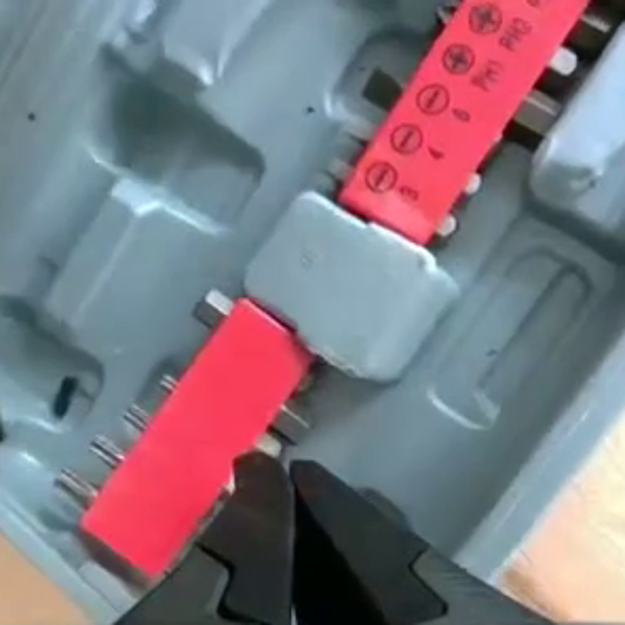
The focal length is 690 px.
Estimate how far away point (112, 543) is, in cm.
13.1
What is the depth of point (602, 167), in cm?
11.2
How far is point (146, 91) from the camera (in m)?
0.142
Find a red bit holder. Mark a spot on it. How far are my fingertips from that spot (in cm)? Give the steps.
Where the fingertips would meet: at (297, 491), depth: about 10.9 cm
Red bit holder: at (188, 442), depth: about 12.8 cm
Forward = object depth - fingertip depth = 12.8 - 10.9 = 1.9 cm
Right of the fingertips: about -1.8 cm
Down from the fingertips: about -0.6 cm
Total distance = sqrt(forward^2 + right^2 + down^2) = sqrt(1.9^2 + (-1.8)^2 + (-0.6)^2) = 2.7 cm
